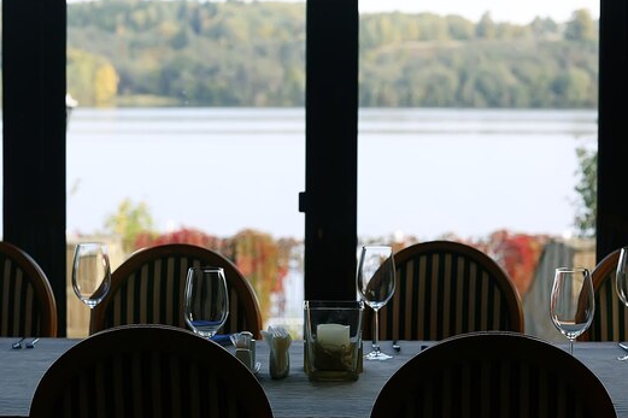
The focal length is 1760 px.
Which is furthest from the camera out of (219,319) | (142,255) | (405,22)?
(405,22)

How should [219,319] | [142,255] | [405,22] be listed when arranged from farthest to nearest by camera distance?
[405,22] → [142,255] → [219,319]

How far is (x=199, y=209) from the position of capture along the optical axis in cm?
584

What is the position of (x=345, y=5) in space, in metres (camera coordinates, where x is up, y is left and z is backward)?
(0.66, -0.10, -5.69)

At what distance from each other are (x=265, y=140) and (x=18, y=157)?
82 cm

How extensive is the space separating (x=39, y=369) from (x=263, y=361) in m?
0.51

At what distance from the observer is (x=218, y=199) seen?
5.84 metres

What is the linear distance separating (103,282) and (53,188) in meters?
1.80

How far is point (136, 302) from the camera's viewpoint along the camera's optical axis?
15.9 ft

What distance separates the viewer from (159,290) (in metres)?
4.86

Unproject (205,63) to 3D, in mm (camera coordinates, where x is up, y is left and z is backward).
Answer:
(488, 363, -5883)

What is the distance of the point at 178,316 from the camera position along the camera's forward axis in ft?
15.8

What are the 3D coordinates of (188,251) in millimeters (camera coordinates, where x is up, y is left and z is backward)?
(-118, 351, -4930)

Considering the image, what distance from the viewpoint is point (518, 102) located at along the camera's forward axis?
5.84 metres

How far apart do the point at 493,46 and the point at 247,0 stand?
826mm

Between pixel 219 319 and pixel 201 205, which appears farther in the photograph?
pixel 201 205

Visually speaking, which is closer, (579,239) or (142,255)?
(142,255)

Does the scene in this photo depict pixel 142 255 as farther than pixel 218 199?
No

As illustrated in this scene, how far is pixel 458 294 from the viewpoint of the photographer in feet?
16.1

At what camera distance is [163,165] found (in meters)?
5.85

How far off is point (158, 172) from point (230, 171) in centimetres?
24

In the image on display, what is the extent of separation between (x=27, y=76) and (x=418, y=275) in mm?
1619

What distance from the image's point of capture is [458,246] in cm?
494
